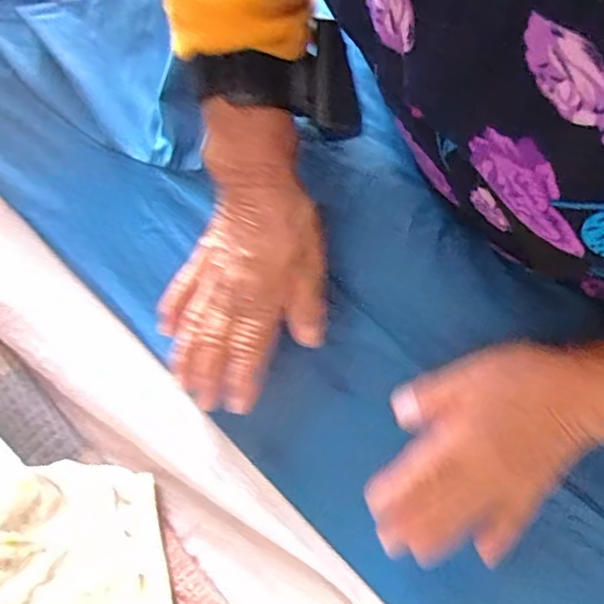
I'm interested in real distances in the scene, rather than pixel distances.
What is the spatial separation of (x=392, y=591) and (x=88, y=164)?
377mm

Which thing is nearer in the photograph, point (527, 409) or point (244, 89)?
point (527, 409)

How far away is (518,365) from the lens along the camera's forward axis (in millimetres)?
324

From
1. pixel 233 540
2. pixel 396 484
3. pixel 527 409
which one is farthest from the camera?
pixel 233 540

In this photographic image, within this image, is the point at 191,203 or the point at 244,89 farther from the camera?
the point at 191,203

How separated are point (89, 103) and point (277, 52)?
19.2 cm

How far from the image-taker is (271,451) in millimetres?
439

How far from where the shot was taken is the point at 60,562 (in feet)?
1.426

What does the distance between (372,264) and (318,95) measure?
0.113 metres

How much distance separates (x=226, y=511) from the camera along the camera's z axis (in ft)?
1.460

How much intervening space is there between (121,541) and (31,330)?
0.161 metres

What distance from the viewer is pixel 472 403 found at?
0.334m

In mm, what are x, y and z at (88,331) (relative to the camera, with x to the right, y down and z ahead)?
(-151, 21, 490)

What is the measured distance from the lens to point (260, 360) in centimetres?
39.5

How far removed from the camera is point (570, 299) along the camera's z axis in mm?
360

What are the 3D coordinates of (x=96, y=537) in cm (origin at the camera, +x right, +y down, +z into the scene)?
(-12.8, 15.3, 43.4)

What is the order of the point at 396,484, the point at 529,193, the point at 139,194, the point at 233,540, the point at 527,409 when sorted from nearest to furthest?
the point at 529,193, the point at 527,409, the point at 396,484, the point at 233,540, the point at 139,194

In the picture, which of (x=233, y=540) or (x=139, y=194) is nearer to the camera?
(x=233, y=540)

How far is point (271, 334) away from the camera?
0.395 metres

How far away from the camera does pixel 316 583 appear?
42.5cm

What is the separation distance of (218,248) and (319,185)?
0.257 ft

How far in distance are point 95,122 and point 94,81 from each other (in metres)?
0.032

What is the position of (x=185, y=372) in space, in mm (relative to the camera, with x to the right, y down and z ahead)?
(-70, 44, 415)
